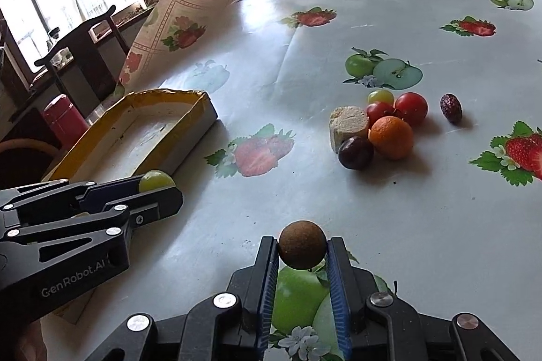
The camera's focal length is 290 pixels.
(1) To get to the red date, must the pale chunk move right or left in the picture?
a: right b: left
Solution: a
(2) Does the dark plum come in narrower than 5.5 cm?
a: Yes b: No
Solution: a
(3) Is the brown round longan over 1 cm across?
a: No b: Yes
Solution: b
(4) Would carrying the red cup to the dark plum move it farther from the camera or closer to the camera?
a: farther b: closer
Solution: b
